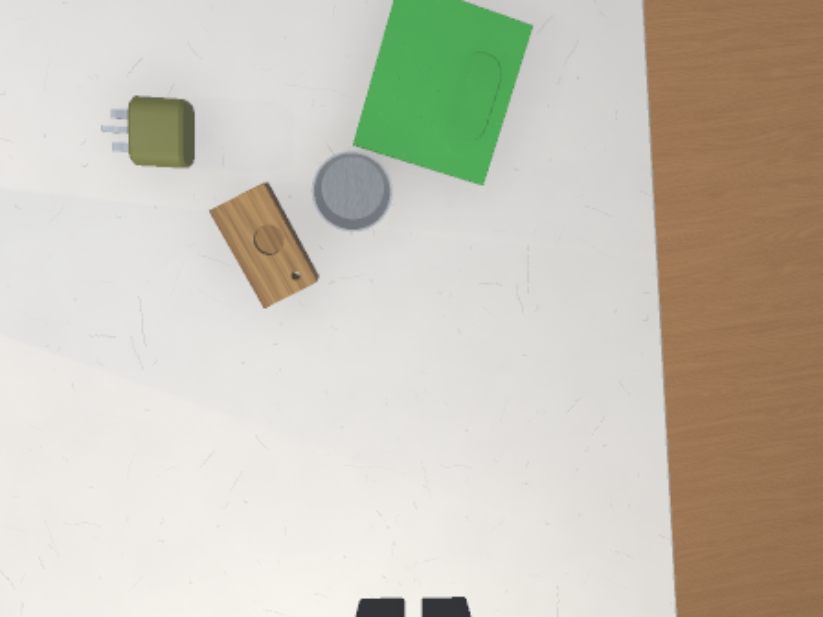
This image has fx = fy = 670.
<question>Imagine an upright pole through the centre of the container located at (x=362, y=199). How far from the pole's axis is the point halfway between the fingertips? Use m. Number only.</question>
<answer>0.080</answer>
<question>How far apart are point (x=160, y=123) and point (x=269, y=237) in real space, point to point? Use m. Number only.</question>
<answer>0.102</answer>
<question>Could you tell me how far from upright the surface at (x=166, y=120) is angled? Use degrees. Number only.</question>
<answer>88</answer>
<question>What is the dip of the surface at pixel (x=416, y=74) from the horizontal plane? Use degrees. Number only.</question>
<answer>0</answer>
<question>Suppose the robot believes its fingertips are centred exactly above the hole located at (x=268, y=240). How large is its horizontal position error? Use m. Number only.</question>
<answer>0.084</answer>
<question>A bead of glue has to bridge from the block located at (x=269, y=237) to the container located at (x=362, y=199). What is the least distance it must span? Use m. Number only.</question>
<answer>0.028</answer>
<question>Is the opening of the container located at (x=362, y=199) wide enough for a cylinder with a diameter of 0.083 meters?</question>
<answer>No.</answer>
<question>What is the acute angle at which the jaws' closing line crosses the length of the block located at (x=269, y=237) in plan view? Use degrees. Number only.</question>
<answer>64</answer>
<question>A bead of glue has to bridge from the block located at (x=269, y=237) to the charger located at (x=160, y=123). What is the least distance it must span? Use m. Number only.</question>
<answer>0.032</answer>
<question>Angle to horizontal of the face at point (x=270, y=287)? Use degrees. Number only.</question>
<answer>0</answer>
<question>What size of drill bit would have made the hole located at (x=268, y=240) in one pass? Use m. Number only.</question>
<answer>0.021</answer>
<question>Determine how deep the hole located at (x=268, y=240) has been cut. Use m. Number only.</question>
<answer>0.011</answer>
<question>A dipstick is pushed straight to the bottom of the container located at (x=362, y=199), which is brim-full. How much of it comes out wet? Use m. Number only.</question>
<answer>0.082</answer>
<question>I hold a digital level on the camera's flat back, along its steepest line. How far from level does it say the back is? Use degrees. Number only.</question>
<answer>13</answer>
